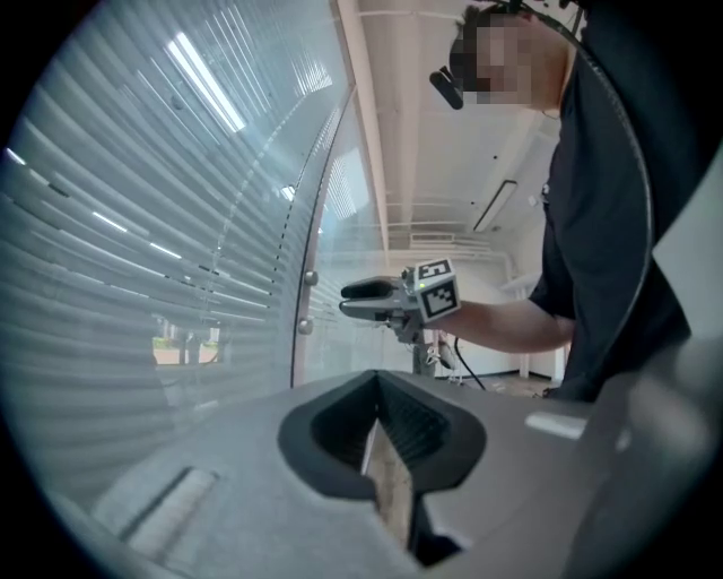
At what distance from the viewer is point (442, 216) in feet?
10.807

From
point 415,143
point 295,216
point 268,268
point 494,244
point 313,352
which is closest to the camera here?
point 268,268

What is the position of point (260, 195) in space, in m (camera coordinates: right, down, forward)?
(-0.170, -0.148, 0.230)

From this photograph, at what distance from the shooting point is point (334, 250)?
1.833ft

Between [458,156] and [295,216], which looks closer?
[295,216]

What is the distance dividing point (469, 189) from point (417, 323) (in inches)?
133.29

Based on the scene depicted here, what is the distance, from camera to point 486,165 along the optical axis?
6.576 feet

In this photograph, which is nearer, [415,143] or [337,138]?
[337,138]

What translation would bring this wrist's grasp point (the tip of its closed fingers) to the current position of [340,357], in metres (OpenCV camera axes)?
(-0.101, 0.209, 0.485)

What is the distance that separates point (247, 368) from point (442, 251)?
3782 millimetres

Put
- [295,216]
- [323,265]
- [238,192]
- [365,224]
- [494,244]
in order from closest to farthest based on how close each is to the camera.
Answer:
1. [238,192]
2. [295,216]
3. [323,265]
4. [365,224]
5. [494,244]

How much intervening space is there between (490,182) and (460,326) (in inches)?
130.06

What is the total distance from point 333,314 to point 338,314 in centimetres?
5.0

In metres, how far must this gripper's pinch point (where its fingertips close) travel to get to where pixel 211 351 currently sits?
0.199

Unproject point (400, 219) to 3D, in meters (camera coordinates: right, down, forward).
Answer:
(0.765, -1.476, 3.586)

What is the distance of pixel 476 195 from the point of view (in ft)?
8.520

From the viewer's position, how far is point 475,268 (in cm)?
349.8

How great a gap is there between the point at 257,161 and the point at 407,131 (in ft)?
8.427

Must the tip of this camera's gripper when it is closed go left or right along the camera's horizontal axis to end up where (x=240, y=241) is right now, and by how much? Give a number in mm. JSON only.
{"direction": "left", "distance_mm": 184}

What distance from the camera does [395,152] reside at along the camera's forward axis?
2.150 metres

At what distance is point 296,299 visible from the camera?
1.079 feet

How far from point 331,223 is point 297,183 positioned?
0.199 m

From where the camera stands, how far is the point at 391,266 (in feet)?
12.291

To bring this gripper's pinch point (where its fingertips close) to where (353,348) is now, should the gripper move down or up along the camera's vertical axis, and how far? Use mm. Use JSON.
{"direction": "down", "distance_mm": 241}

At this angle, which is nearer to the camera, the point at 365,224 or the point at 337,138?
the point at 337,138

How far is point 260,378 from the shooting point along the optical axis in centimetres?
22.6

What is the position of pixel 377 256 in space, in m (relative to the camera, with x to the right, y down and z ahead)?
(0.132, -0.335, 1.847)
